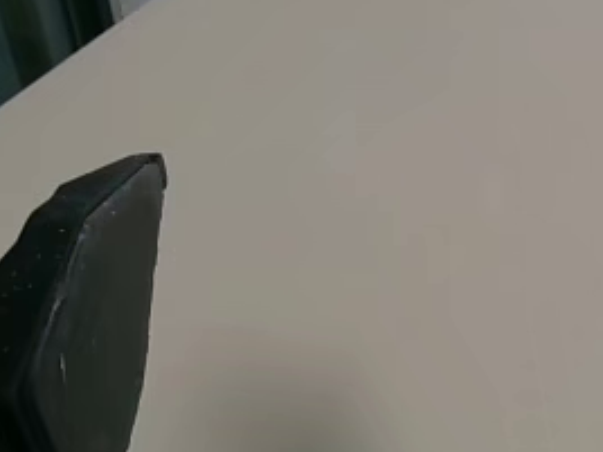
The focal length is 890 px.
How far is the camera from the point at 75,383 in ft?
0.30

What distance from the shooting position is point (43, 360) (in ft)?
0.28

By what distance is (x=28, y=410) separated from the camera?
0.268 feet

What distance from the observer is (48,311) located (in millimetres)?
88

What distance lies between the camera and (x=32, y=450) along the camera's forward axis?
83 mm

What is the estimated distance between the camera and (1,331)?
86 mm

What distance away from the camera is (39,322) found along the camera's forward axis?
8.7cm

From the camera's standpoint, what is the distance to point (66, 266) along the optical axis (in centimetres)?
9.4
